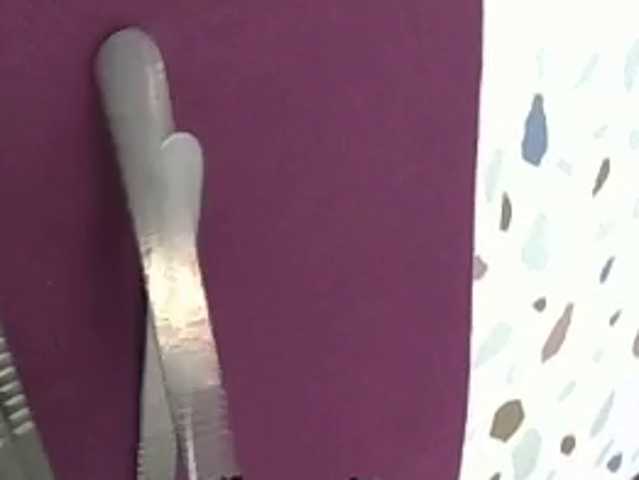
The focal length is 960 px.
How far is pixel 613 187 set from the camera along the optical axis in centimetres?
31.5

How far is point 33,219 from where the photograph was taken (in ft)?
0.511

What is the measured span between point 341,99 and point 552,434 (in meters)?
0.191

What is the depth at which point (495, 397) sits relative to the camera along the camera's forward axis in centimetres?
30.0

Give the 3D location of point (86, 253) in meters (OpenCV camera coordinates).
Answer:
(-0.040, 0.003, 0.166)

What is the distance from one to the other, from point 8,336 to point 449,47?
120mm

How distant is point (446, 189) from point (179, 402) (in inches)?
3.54

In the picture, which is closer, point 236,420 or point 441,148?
point 236,420

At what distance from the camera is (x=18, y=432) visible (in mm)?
165

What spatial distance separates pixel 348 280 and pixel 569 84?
0.097 m

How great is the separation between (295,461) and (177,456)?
0.040 meters

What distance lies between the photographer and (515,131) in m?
0.259

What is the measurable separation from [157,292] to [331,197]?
0.048 metres

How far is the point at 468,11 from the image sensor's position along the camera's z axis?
8.85 inches

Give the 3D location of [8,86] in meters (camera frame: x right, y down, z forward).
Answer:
(-0.046, -0.023, 0.146)

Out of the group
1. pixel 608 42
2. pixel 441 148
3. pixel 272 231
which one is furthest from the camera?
pixel 608 42

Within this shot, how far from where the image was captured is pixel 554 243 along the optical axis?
0.297m

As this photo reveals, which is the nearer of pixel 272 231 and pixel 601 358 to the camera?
pixel 272 231

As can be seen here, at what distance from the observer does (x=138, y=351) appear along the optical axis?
181mm

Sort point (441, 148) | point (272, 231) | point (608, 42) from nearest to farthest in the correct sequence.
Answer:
point (272, 231), point (441, 148), point (608, 42)

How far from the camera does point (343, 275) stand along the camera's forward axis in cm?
22.0

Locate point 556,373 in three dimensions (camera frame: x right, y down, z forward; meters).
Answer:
(0.083, 0.047, 0.330)

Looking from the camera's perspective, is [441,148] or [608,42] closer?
[441,148]
